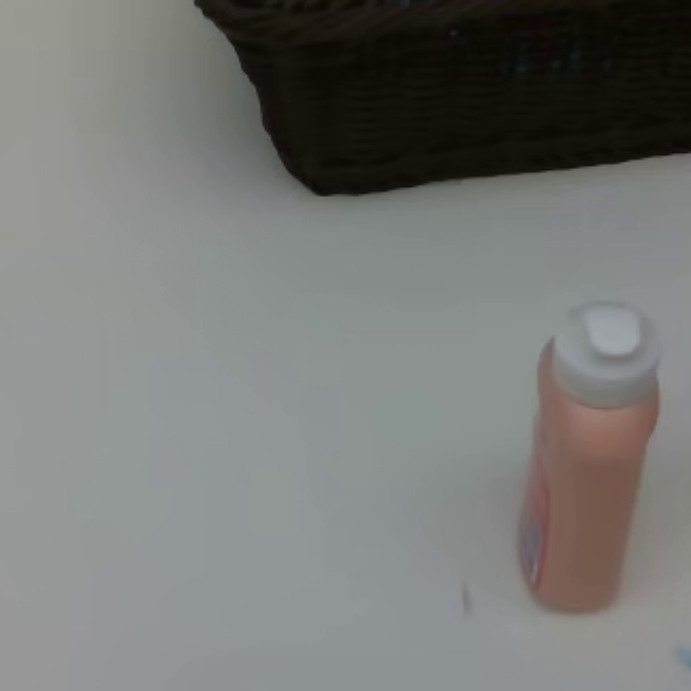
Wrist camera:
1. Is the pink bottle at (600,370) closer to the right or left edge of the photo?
Right.
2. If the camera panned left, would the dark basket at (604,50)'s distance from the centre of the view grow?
Yes.
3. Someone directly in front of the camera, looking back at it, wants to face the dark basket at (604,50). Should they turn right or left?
Left.
